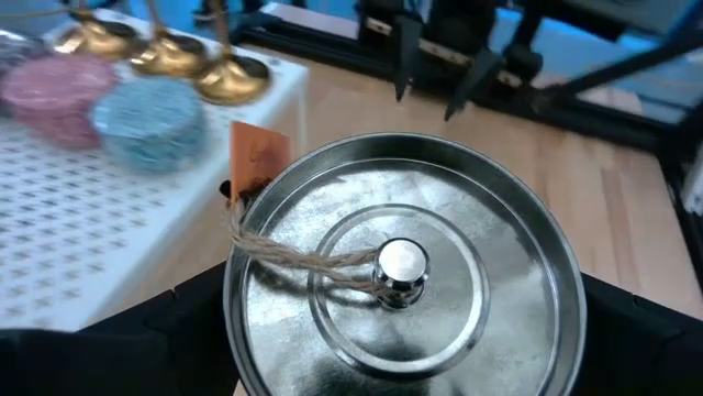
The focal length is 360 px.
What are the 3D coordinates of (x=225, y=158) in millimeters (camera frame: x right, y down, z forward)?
(-91, -30, 250)

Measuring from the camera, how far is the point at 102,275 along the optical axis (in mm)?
188

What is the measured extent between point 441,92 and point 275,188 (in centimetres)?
56.1

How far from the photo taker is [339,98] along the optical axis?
1.858 feet

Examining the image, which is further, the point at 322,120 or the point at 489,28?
the point at 322,120

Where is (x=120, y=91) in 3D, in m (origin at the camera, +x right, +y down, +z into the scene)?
(-0.148, -0.069, 0.222)

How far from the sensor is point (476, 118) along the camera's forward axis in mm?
570

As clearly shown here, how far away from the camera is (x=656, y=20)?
0.741 m

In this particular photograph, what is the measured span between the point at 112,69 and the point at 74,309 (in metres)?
0.158

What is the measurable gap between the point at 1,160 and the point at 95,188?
0.068 meters

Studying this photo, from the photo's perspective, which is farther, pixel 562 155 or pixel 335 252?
pixel 562 155

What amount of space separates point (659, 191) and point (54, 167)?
69.1 cm

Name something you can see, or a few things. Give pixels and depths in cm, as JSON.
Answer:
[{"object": "tin", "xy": [401, 270], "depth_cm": 7.6}]

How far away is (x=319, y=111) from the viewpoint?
21.28 inches

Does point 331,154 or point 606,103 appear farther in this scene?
point 606,103

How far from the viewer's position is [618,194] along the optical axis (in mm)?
493

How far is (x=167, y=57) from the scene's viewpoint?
29.8 centimetres

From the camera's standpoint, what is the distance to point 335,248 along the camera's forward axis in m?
0.088
